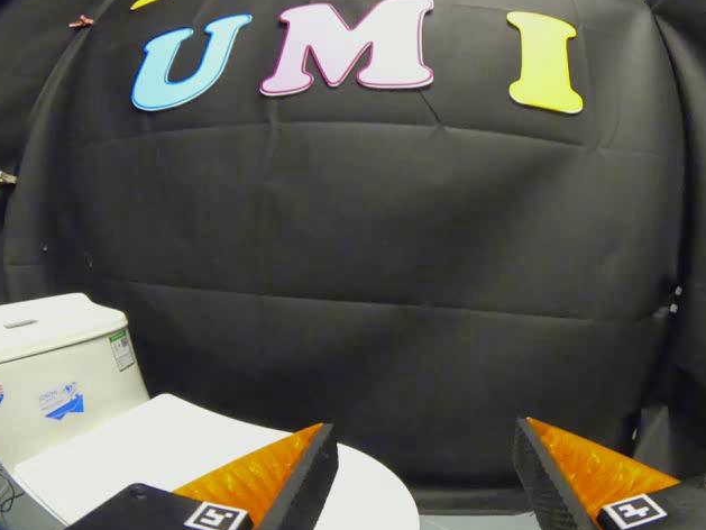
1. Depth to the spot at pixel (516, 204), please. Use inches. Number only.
24.9
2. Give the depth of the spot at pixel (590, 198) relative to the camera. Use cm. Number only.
60.5
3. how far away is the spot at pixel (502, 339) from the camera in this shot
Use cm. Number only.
65.3
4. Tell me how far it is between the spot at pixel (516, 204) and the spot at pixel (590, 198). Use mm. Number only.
162
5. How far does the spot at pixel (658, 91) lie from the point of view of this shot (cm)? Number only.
53.4
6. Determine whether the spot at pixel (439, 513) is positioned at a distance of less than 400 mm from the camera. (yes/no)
No.
